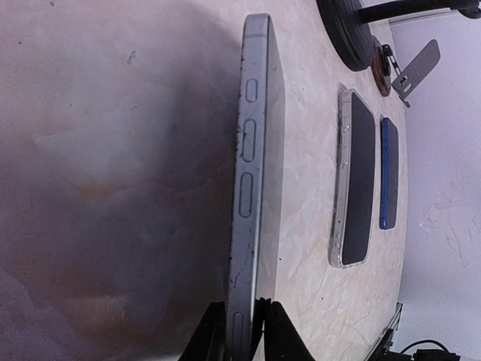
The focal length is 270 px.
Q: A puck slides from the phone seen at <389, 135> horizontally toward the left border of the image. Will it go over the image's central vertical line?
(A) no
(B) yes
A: B
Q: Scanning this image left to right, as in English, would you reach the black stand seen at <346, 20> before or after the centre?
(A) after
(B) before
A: A
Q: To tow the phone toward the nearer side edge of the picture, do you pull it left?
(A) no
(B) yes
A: A
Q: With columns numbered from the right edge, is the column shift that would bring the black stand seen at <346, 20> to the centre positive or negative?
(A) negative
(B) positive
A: B
